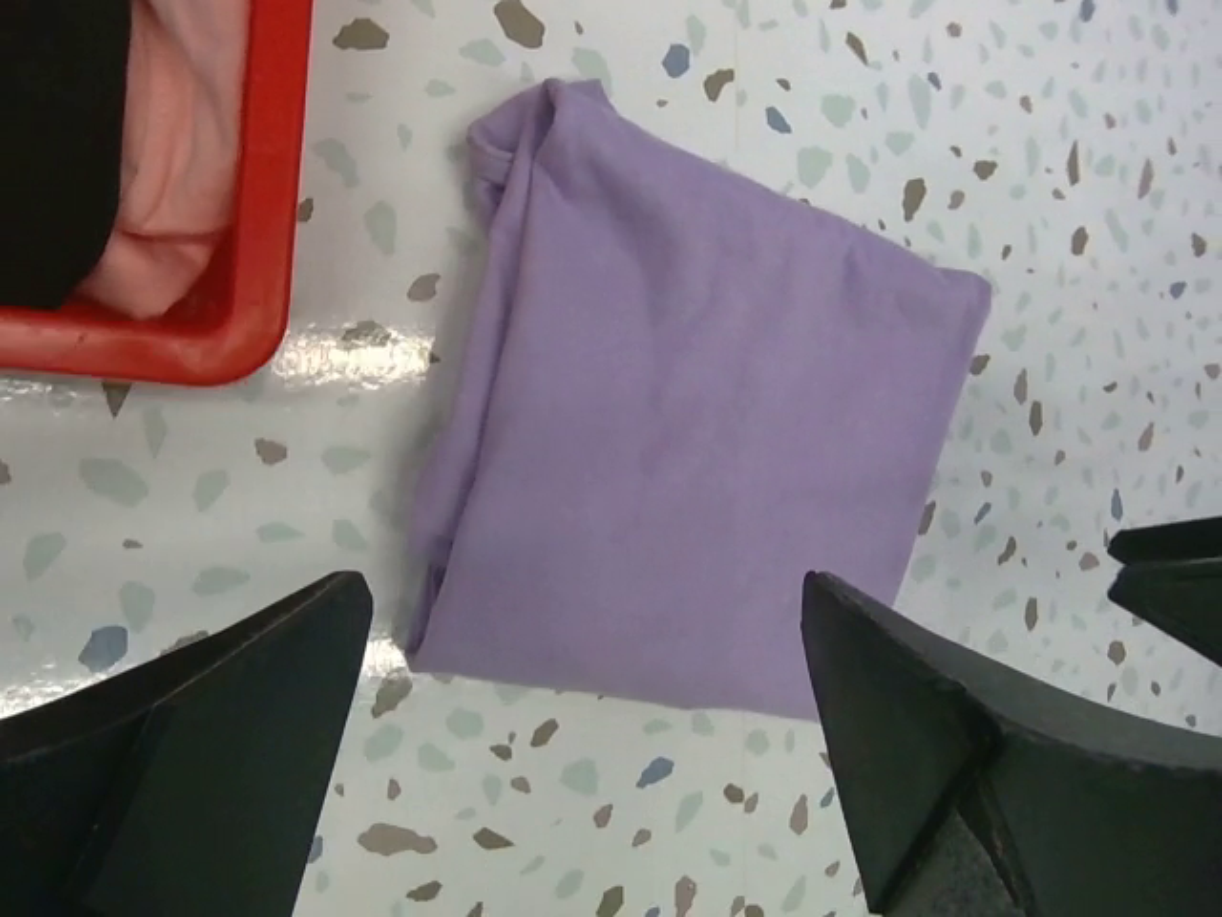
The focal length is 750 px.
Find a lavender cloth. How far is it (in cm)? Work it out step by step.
Pixel: (711, 383)
Opposite edges: (658, 702), (735, 177)
Size in the image = sqrt((735 - 658)^2 + (702 - 177)^2) = 531 px
True size ≈ 21.6 cm
Depth = focal length * true size / size in the image = 750 * 21.6 / 531 = 30.5 cm
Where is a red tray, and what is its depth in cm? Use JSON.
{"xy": [222, 333], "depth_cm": 18.1}
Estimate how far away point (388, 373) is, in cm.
27.5
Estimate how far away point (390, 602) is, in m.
0.28
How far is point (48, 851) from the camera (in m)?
0.07
